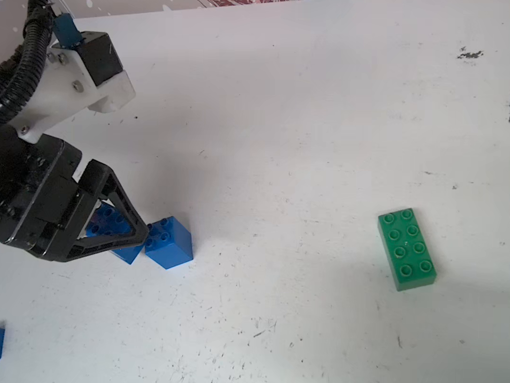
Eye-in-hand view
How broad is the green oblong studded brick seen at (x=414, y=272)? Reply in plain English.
3.3 cm or so.
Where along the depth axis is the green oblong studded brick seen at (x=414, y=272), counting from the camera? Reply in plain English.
It's about 26.8 cm away.
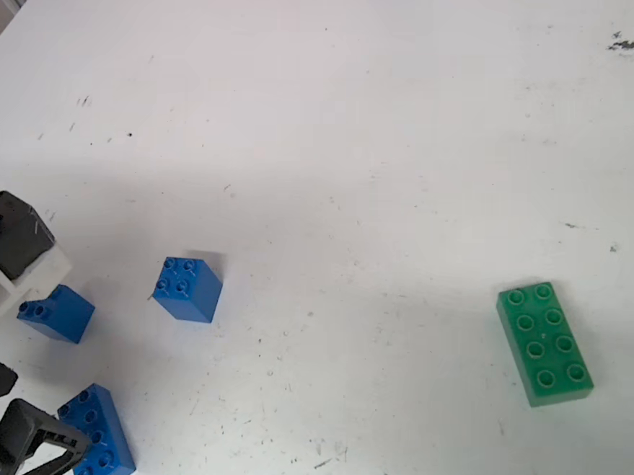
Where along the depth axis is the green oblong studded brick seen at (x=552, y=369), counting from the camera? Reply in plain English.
It's about 27.7 cm away.
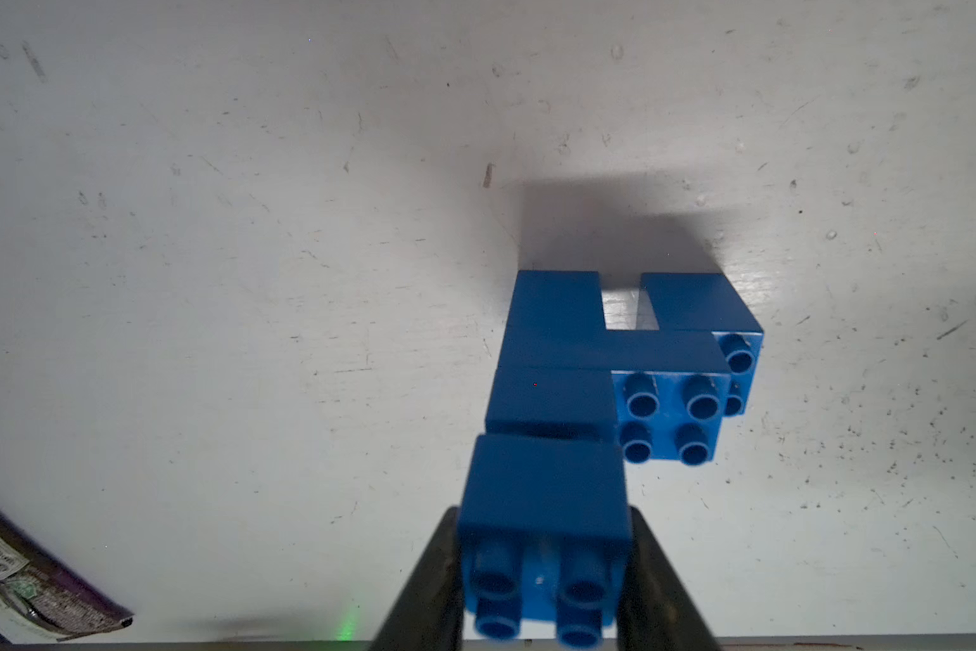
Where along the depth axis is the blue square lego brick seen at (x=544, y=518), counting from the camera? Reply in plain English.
It's about 7.7 cm away.
